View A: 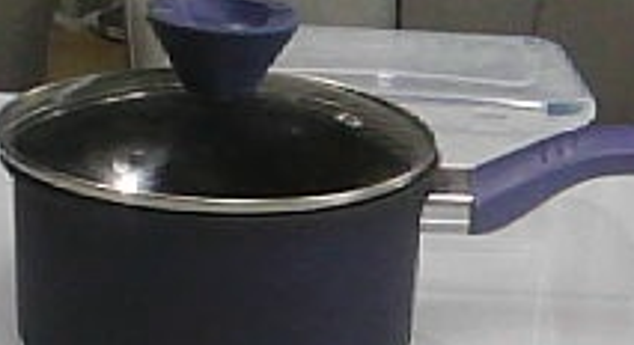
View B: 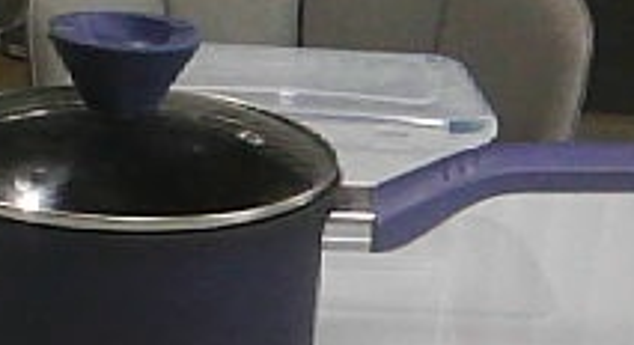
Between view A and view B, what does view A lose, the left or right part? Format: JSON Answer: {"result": "right"}
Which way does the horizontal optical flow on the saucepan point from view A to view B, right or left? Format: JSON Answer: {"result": "left"}
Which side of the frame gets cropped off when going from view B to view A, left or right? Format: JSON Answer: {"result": "right"}
